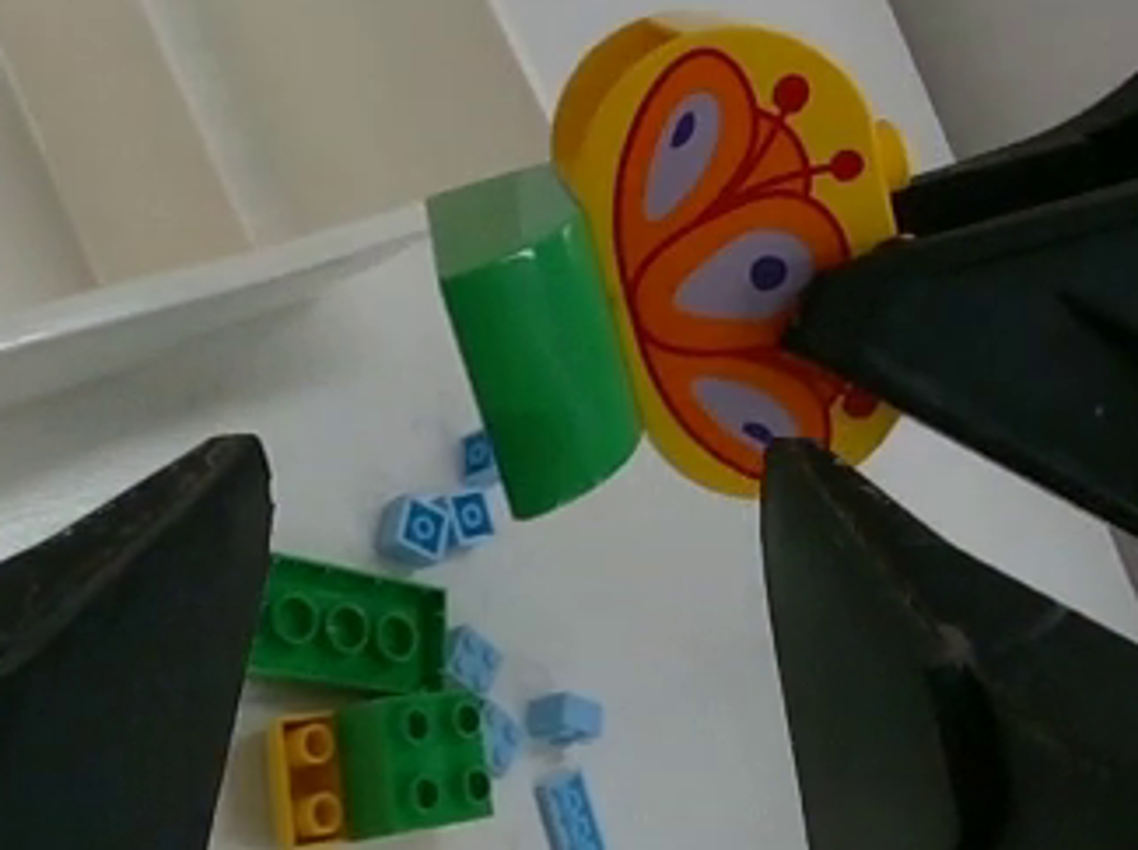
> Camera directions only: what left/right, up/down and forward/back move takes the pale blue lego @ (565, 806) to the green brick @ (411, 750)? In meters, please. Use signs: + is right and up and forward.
-0.036, +0.038, -0.069
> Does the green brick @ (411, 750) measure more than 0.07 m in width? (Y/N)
N
